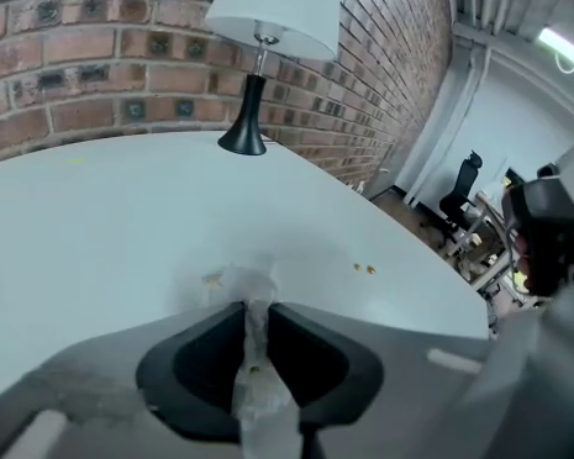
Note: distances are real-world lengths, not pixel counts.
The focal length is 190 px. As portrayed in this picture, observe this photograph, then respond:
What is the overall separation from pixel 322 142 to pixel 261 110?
1.204 feet

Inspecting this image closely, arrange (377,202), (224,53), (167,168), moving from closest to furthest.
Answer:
(167,168), (224,53), (377,202)

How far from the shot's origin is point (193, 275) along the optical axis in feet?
0.410

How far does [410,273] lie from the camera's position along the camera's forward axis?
0.217 metres

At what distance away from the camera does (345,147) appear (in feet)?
2.892

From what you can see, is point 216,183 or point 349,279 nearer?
point 349,279

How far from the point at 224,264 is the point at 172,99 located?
1.133 ft

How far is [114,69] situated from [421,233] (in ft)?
8.845

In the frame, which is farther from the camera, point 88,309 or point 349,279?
point 349,279

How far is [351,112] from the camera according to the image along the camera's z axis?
2.379ft

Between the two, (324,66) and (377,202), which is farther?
(377,202)

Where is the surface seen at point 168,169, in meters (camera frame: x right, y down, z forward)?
(-0.155, -0.078, 0.206)

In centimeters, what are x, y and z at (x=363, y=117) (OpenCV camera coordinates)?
(40.2, -54.3, 83.0)

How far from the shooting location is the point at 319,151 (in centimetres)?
74.3

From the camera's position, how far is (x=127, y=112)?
0.718ft

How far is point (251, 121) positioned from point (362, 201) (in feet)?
0.797

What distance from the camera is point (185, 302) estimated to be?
11.0cm

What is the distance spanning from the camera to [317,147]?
72.1cm

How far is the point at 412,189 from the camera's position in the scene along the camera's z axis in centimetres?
250.0

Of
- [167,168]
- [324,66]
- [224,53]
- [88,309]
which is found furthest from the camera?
[324,66]

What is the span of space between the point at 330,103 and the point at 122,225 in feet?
2.365

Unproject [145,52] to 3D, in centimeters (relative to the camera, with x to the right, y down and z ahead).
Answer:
(-22.3, -29.4, 17.1)

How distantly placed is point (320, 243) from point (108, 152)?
32.9 cm
